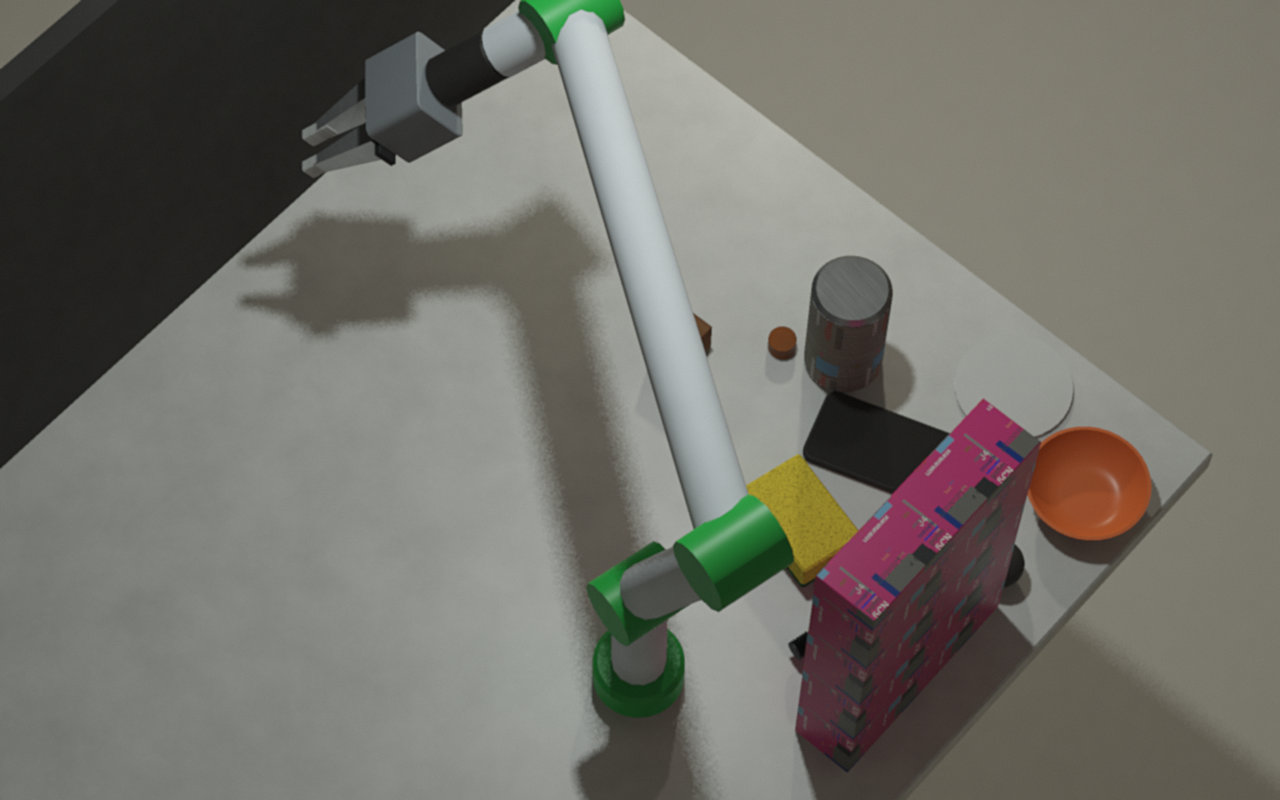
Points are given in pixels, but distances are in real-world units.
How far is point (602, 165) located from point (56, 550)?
605 millimetres

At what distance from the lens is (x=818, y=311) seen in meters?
2.64

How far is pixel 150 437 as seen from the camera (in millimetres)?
2711

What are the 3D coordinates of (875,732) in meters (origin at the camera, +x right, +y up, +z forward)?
(0.184, -0.260, 2.569)

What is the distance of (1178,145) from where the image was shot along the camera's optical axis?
3.69 meters

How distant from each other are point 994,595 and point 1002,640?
4.9cm

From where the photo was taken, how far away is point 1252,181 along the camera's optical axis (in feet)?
12.05

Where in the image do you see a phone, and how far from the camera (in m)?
[869, 441], 2.706 m

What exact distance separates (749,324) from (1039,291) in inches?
35.93

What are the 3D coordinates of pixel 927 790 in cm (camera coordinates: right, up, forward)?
(29.2, -39.7, 334.0)

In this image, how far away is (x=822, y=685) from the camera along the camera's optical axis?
8.137 ft

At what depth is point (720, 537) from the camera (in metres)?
2.18

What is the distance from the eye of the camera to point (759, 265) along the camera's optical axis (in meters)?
2.79

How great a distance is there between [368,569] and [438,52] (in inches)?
16.68

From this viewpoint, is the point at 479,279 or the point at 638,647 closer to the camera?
the point at 638,647

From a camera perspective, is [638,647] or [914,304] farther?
[914,304]

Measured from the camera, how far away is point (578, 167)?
283.4 cm

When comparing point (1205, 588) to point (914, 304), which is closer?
point (914, 304)

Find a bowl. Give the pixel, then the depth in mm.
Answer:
(1089, 483), 2694 mm
